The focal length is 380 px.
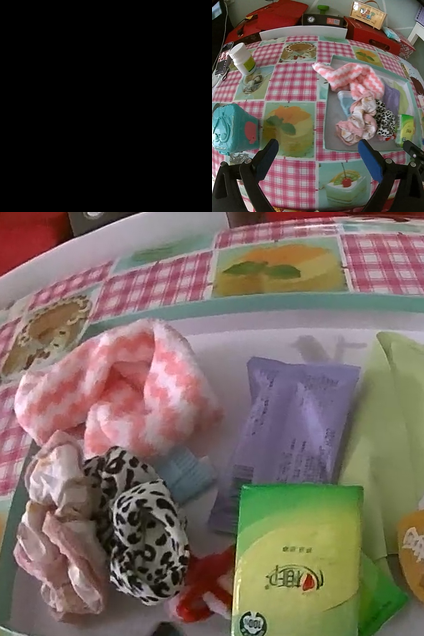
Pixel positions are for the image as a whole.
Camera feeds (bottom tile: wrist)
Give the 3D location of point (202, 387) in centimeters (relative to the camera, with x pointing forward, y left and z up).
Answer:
(20.1, 0.5, 1.9)

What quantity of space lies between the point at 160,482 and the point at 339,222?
0.34 metres

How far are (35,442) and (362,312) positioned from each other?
0.24 meters

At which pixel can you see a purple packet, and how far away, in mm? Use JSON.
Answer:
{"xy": [297, 420], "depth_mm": 192}

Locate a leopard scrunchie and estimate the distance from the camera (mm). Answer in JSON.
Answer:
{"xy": [148, 532], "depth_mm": 157}

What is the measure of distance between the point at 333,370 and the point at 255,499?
94mm

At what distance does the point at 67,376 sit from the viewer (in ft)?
0.77

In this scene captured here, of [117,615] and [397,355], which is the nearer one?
[117,615]

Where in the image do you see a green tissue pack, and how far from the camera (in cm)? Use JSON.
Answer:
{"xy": [297, 569], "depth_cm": 12.4}

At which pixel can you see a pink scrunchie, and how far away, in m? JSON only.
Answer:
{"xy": [60, 544], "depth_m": 0.160}

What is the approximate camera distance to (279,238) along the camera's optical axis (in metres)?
0.35

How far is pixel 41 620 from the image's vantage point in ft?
0.66

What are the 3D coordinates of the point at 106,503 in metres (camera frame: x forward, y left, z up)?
(0.173, 0.050, -0.034)

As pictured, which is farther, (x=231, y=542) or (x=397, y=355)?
(x=397, y=355)

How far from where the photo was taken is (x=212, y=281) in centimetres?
34.0

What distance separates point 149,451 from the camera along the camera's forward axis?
194mm

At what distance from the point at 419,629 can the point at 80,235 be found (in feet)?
1.80

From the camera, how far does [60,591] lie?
176 mm

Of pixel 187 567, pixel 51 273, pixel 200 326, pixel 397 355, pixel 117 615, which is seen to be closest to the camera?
pixel 187 567

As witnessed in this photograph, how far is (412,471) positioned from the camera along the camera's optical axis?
0.18 metres

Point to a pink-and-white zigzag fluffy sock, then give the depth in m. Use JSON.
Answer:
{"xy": [129, 389], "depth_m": 0.236}

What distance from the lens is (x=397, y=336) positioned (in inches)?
9.42

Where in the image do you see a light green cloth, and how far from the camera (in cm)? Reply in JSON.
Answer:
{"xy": [397, 414], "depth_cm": 19.3}
